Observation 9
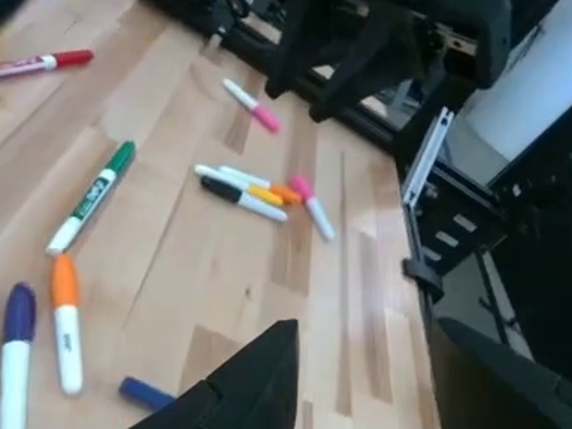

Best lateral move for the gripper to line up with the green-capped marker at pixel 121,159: left.
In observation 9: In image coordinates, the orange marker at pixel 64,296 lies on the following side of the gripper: left.
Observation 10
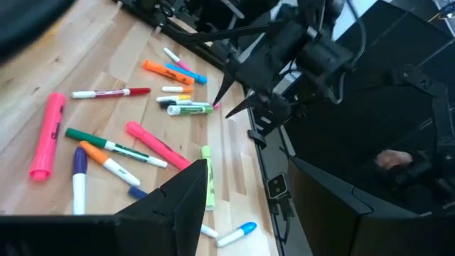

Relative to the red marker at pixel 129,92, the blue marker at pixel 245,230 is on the right in the image.
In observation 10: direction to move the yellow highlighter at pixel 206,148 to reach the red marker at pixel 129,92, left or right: left
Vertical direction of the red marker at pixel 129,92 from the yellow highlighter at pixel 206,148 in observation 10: up
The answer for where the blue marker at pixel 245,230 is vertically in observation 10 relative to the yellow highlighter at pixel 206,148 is down.
